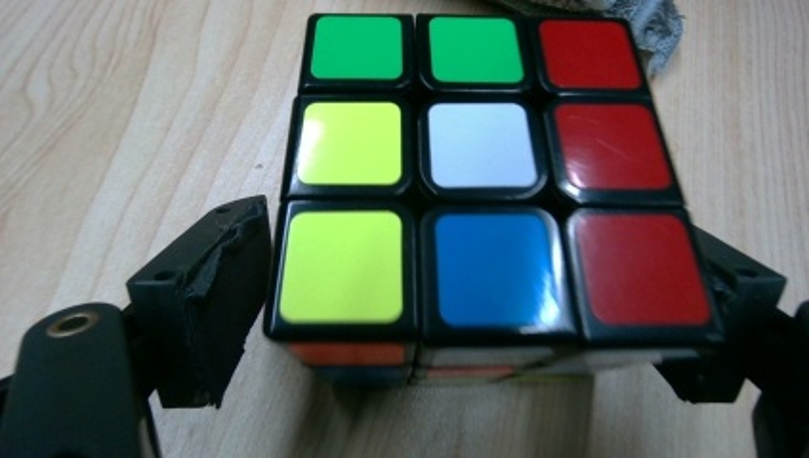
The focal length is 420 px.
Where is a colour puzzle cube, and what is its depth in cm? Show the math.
Location: (487, 254)
Edge pixels: (283, 200), (682, 200)
Apparent size = 682 - 283 = 399 px
True size ≈ 6.3 cm
Depth = focal length · true size / apparent size = 420 · 6.3 / 399 = 6.6 cm
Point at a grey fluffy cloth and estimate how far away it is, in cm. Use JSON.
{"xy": [664, 23], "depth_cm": 14.0}
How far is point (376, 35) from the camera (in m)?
0.08
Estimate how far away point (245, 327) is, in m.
0.08
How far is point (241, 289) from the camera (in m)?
0.08
